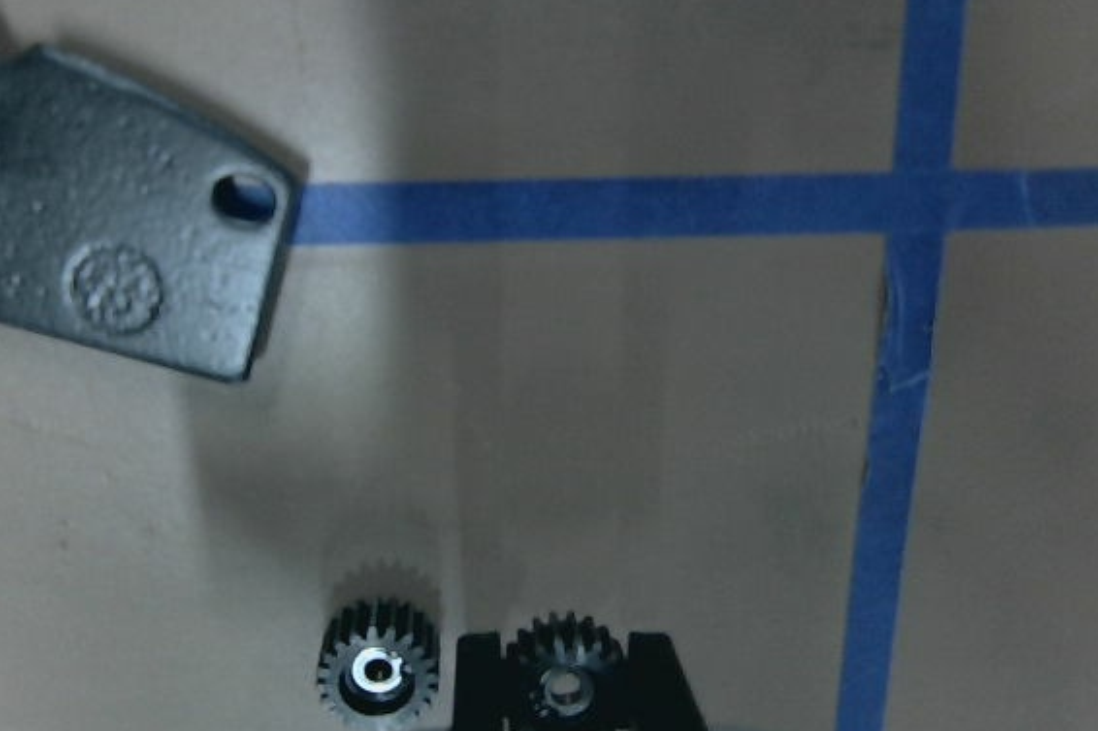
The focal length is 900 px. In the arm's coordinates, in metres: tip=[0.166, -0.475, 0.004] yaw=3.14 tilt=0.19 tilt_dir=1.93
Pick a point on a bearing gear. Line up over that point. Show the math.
Bearing gear: pixel (379, 650)
Where the gripper would land: (563, 689)
Offset right in the picture: about -0.033 m
Offset up in the picture: about 0.009 m
Picture right, in the arm's axes = (cos(yaw), sin(yaw)) = (cos(3.14), sin(3.14)) = (-1.000, 0.002)
Picture up, in the arm's axes = (-sin(yaw), cos(yaw)) = (-0.002, -1.000)
Move = offset right * picture right + offset up * picture up = -0.033 * (-1.000, 0.002) + 0.009 * (-0.002, -1.000) = (0.033, -0.009) m
Target = tip + move = (0.166, -0.475) + (0.033, -0.009) = (0.199, -0.484) m
Length of the move = sqrt(0.033^2 + (-0.009)^2) = 0.034 m
Lined up before moving (within 0.02 m)? 0.034 >= 0.02, so no
